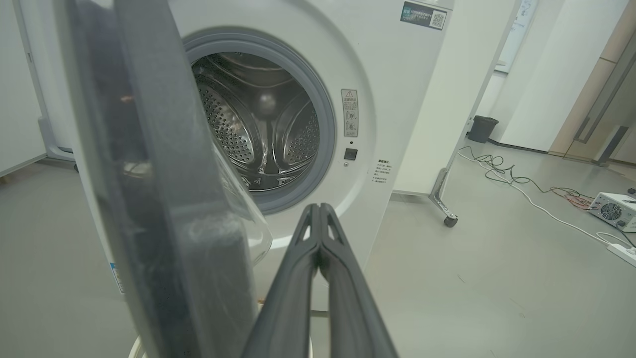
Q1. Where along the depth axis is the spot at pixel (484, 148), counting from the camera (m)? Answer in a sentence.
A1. The z-distance from the camera to the spot at pixel (484, 148) is 2.7m.

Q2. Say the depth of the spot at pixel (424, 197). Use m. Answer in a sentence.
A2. The z-distance from the camera to the spot at pixel (424, 197) is 1.4m.

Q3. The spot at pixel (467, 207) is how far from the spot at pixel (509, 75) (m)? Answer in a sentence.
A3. The segment joining the spot at pixel (509, 75) and the spot at pixel (467, 207) has a length of 2.5m.

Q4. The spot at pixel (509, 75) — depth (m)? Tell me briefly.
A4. The depth of the spot at pixel (509, 75) is 2.9m.

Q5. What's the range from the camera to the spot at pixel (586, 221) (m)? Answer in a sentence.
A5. The distance between the lens and the spot at pixel (586, 221) is 1.4m.

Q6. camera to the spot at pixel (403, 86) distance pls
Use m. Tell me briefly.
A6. The spot at pixel (403, 86) sits 0.4m from the camera.

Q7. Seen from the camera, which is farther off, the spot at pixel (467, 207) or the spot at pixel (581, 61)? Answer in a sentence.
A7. Measured from the camera, the farther of the spot at pixel (467, 207) and the spot at pixel (581, 61) is the spot at pixel (581, 61).

